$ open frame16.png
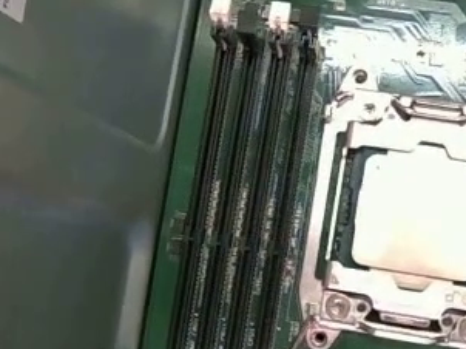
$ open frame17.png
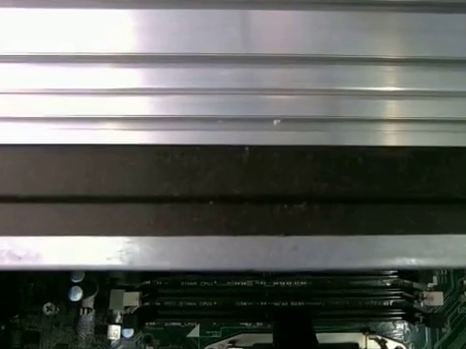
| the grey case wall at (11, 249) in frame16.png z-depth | 14.6 cm |
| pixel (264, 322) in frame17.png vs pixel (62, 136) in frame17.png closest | pixel (264, 322) in frame17.png |
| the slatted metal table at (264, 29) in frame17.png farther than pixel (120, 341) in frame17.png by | 4.7 cm |
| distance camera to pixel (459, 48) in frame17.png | 23.9 cm |
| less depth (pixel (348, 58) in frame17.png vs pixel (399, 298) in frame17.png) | pixel (399, 298) in frame17.png |
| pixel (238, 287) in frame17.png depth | 19.7 cm |
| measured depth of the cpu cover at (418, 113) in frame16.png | 20.7 cm |
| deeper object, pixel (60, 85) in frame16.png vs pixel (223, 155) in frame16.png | pixel (223, 155) in frame16.png |
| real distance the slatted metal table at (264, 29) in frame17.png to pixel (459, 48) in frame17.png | 12.7 cm |
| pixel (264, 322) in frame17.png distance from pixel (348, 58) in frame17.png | 16.5 cm |
